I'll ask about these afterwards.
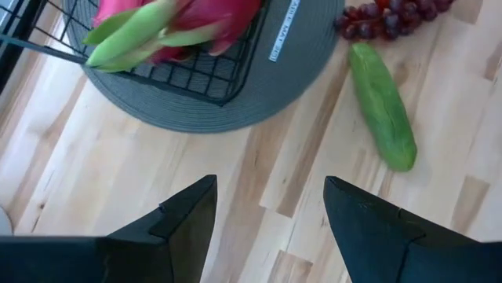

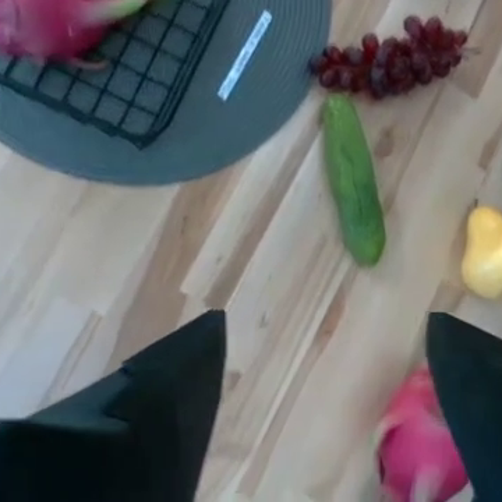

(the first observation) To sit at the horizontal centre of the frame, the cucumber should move left.
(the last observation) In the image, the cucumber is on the right.
